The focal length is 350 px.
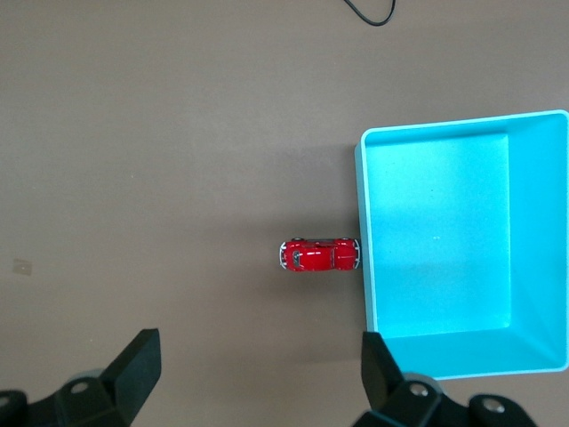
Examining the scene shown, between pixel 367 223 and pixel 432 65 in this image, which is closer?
pixel 367 223

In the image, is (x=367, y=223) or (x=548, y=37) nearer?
(x=367, y=223)

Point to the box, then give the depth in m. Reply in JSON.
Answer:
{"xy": [444, 231], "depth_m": 0.508}

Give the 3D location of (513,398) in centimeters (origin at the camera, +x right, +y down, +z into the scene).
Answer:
(35.8, 29.1, 53.8)

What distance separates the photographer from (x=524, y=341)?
1.587ft

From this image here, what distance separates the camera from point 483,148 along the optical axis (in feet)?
1.616

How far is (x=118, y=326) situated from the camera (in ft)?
1.769

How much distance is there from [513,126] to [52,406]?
0.526m

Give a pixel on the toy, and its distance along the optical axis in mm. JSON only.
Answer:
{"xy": [319, 254], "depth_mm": 464}

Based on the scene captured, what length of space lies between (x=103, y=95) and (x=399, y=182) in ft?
1.479

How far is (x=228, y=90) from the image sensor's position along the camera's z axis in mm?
495

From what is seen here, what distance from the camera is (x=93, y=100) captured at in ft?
1.640

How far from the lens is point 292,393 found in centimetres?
54.5

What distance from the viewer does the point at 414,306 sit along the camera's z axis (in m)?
0.522

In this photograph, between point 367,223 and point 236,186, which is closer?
point 367,223

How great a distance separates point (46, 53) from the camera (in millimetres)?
494

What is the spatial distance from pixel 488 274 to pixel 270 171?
36.2cm

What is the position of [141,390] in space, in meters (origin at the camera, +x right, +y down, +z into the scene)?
(-0.056, 0.068, 0.131)

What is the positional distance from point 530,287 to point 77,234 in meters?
0.664
